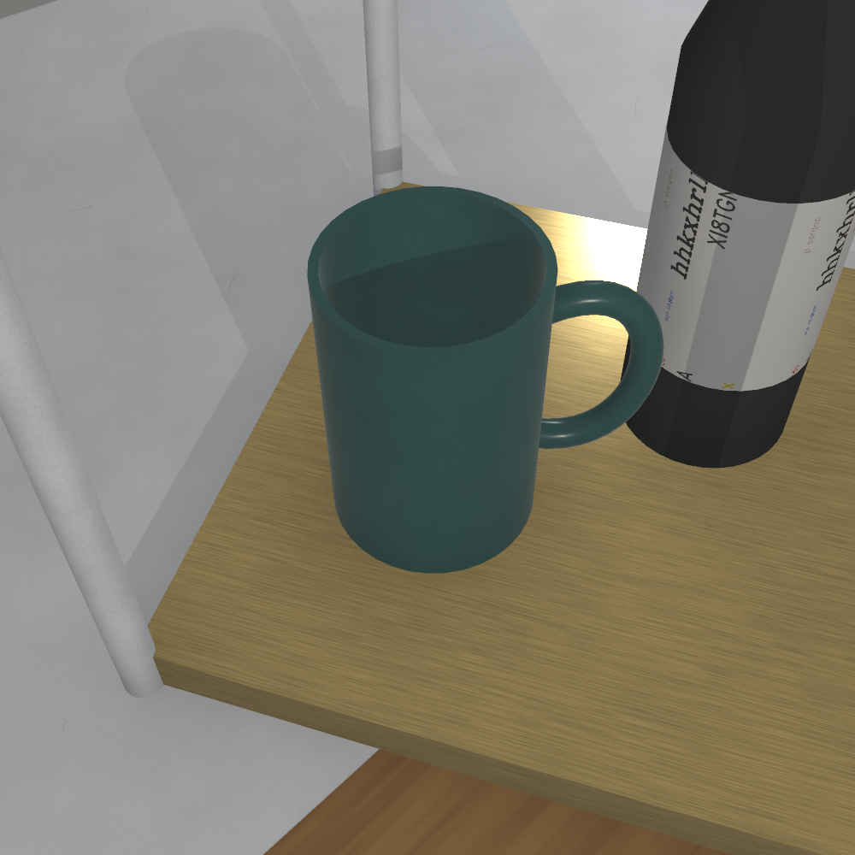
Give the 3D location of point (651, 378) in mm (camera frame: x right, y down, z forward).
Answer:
(69, -15, 348)

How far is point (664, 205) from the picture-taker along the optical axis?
0.332 m

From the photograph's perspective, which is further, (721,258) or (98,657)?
(98,657)

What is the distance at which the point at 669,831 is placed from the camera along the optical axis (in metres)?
0.325

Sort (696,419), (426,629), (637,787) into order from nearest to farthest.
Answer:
(637,787), (426,629), (696,419)

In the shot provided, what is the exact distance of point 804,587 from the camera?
360mm

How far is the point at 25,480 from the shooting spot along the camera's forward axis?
1.353 feet

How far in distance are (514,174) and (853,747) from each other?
299mm

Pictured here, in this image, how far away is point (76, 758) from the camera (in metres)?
0.344

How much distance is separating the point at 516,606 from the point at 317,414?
105 mm

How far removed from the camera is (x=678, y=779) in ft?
1.051

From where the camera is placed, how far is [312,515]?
0.380 metres

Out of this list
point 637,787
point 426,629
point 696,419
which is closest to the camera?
point 637,787

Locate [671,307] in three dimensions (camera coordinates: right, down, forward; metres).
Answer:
(0.075, -0.037, 0.348)

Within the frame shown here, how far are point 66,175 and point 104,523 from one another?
0.284 meters

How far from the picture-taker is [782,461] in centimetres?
39.3

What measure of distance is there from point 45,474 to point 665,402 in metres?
0.202

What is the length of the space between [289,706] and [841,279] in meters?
0.274

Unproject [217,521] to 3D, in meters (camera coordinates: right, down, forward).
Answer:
(-0.070, 0.031, 0.379)

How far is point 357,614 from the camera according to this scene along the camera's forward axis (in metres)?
0.355

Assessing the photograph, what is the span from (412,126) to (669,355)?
23.9 cm

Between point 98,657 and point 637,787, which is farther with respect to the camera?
point 98,657
